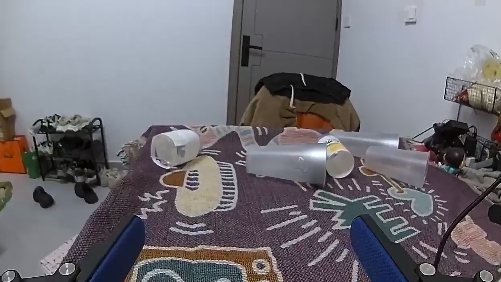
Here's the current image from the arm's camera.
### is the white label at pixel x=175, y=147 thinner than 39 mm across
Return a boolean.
False

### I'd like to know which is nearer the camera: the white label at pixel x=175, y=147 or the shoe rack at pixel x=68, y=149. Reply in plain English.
Comparing the white label at pixel x=175, y=147 with the shoe rack at pixel x=68, y=149, the nearer to the camera is the white label.

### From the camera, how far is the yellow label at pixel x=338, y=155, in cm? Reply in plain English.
Relative to the camera, the yellow label at pixel x=338, y=155 sits at a depth of 47.2 cm.

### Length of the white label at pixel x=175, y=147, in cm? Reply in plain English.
In the real world, the longest dimension of the white label at pixel x=175, y=147 is about 10.6 cm.

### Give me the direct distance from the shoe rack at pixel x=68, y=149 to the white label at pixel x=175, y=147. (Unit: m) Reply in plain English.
The 3D distance between the shoe rack at pixel x=68, y=149 and the white label at pixel x=175, y=147 comes to 1.662 m.

